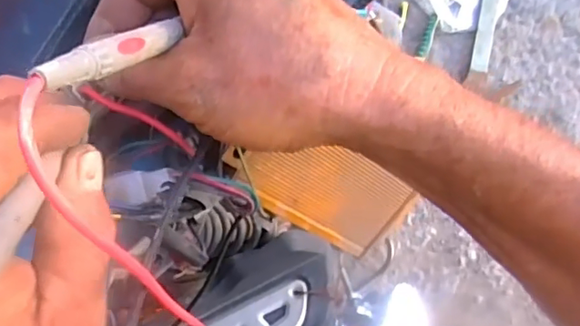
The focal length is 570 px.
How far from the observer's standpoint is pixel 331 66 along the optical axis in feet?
0.65

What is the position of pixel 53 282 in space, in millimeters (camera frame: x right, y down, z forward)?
(-78, 39, 189)

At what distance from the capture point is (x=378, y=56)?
0.21 m

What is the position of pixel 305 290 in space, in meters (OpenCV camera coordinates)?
(0.014, 0.109, 0.483)

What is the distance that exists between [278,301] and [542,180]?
31.9 centimetres

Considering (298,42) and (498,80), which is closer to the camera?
(298,42)

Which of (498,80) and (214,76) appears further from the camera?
(498,80)

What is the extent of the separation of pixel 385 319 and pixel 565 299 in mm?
550

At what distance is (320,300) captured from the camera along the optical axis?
0.48 m

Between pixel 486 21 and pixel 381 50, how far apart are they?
769 mm

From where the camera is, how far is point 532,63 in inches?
35.30

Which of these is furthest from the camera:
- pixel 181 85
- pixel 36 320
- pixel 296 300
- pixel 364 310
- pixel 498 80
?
pixel 498 80

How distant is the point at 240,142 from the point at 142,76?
0.143ft

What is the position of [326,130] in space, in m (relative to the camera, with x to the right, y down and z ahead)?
(0.013, -0.012, 0.208)

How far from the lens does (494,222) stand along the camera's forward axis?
22.3 cm

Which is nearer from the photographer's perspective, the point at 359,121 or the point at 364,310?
the point at 359,121

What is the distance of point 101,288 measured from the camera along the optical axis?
0.648ft

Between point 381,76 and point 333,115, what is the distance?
22 millimetres

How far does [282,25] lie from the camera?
0.647ft

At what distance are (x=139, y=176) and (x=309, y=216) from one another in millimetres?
98

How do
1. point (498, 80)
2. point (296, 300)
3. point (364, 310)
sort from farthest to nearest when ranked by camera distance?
point (498, 80) → point (364, 310) → point (296, 300)

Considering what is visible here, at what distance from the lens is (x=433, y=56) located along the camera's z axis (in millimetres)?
916

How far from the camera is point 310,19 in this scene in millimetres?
201
